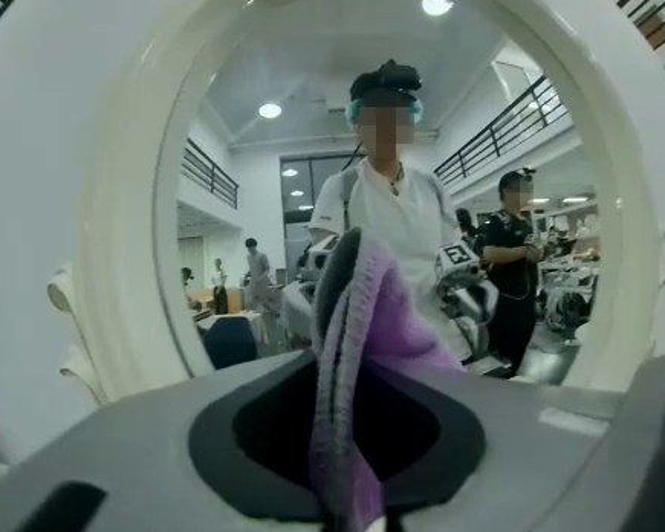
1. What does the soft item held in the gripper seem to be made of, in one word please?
Fabric
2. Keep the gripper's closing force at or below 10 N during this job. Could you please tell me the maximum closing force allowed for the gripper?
10 N
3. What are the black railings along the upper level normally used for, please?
Preventing people from falling
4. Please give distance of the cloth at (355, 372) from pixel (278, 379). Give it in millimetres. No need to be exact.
32 millimeters
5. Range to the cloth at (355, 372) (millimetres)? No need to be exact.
93 millimeters
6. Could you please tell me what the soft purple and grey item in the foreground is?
A piece of cloth
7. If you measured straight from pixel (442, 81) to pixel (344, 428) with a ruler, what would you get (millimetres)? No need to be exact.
6279 millimeters
